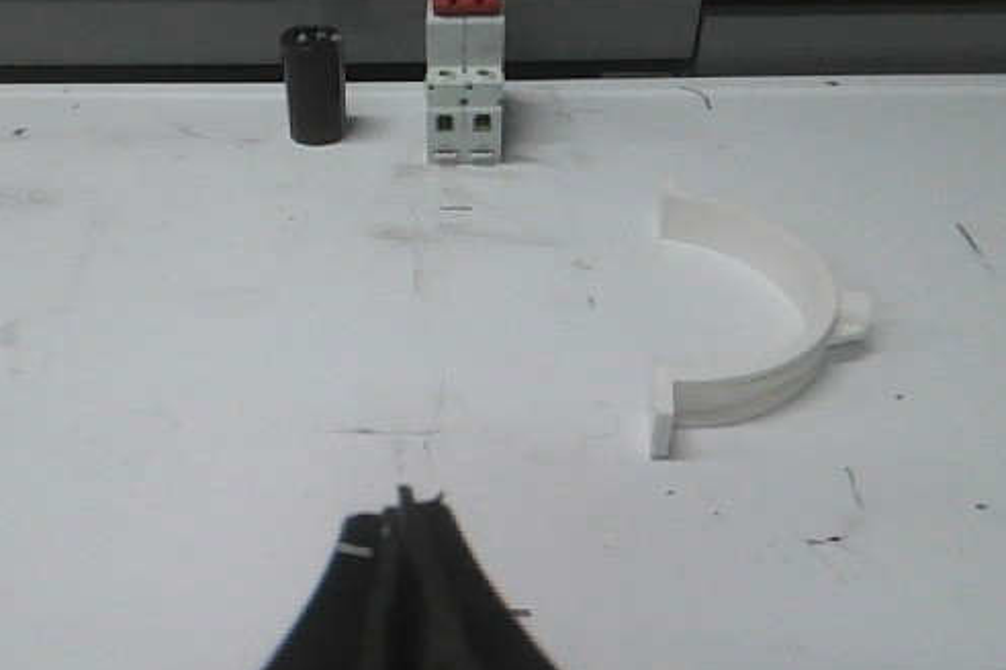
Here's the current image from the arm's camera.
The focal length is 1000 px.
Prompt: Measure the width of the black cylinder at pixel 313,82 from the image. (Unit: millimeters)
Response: About 28 mm.

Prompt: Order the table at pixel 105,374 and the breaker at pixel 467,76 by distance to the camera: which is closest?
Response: The nearer one is the table.

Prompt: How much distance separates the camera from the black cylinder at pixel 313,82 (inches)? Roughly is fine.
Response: The camera is 19 in from the black cylinder at pixel 313,82.

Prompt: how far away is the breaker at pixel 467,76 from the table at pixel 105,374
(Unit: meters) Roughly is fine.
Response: approx 0.21 m

